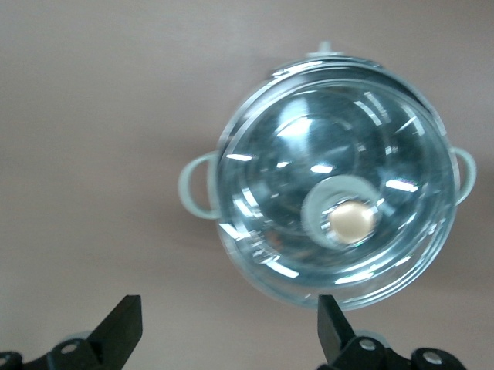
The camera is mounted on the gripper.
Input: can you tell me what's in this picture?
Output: a pot with a see-through lid and two side handles sits on a plain beige-grey surface, with two black gripper fingers at the bottom of the view.
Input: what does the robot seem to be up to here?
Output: maybe reaching for the pot or its lid
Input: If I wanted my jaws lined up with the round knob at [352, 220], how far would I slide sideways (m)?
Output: The side-to-side move that centers the gripper on the round knob at [352, 220] is 0.094 m right.
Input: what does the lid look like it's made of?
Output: clear glass, or something like it
